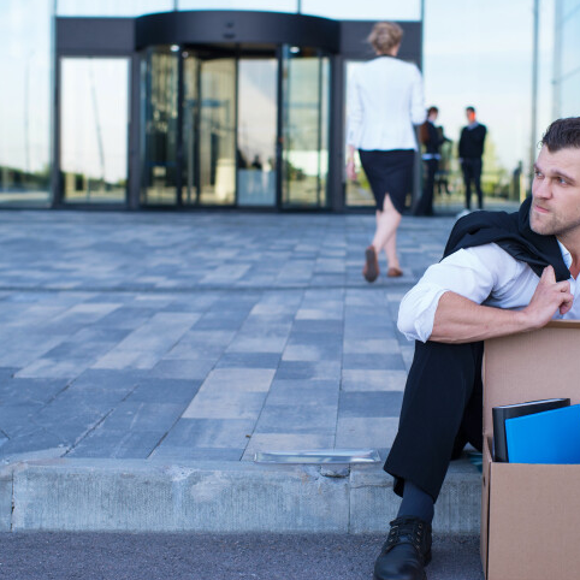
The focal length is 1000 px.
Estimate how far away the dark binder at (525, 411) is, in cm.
248.6
